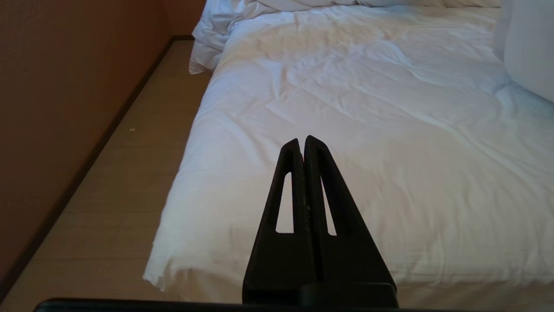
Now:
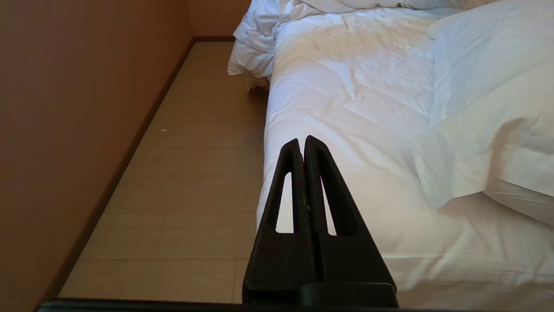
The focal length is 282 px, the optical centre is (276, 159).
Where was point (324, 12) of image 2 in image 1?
[279, 10]
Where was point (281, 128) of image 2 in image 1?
[200, 128]
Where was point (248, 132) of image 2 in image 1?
hidden
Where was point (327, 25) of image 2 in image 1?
[277, 23]
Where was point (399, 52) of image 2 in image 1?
[341, 50]
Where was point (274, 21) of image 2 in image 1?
[228, 20]
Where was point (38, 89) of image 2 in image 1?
out of view
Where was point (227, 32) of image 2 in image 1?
hidden
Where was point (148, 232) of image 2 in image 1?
[104, 232]
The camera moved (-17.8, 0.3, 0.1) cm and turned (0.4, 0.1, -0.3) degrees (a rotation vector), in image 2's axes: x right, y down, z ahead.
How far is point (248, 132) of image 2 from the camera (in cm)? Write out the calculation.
Same point in image 1: hidden, so can't triangulate
Depth by eye: about 149.9 cm
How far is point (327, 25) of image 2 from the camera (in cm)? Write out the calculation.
Same point in image 1: (277, 23)
Lens distortion: small
Corrected for the turn = (277, 23) rotated by (-0.4, -0.1, 0.3) degrees = (277, 25)
Shift in x = 277 - 327 = -50 px
Pixels from centre = 277 - 276 = 1 px
Depth = (focal length * move right - pixels from centre * move ahead) / shift = (282 * (-17.8) - 1 * 0.1) / (-50) = (-5019.6 - 0.1) / (-50) = -5019.7 / (-50) = 100.4 cm
